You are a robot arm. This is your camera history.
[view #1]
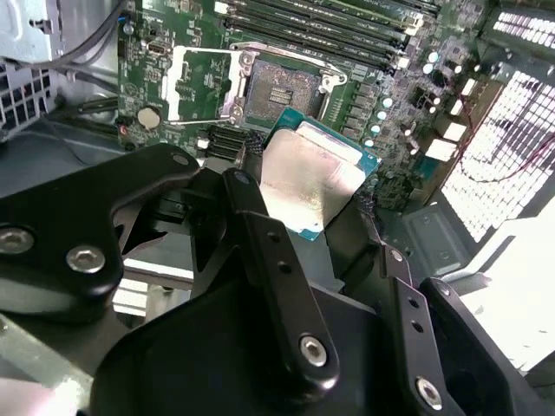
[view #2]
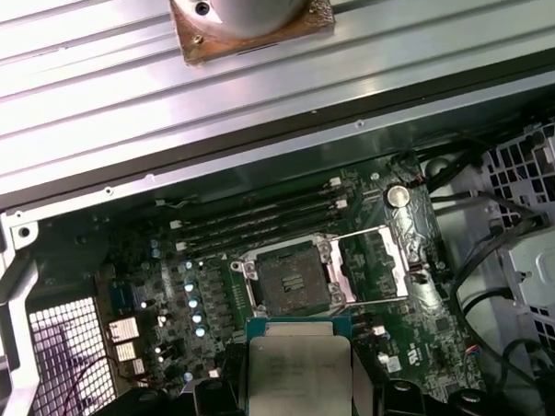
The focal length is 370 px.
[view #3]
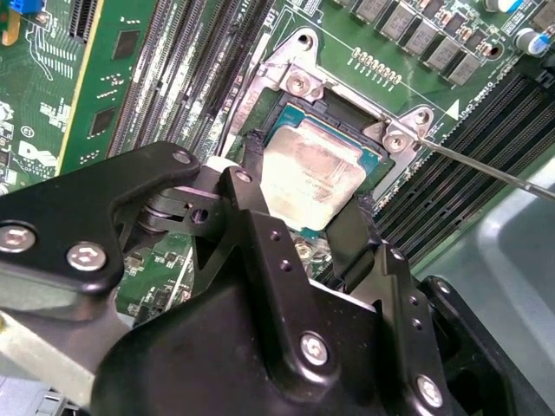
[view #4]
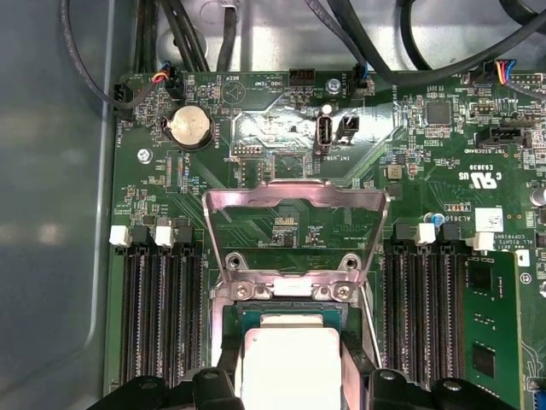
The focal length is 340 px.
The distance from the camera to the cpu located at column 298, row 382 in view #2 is 15 centimeters.
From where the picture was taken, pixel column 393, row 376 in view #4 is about 10 centimeters away.
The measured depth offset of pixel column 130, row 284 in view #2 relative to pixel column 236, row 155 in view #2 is 14 centimeters.
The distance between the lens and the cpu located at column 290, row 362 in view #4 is 15 centimeters.
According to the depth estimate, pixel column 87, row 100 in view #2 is 37 centimeters from the camera.
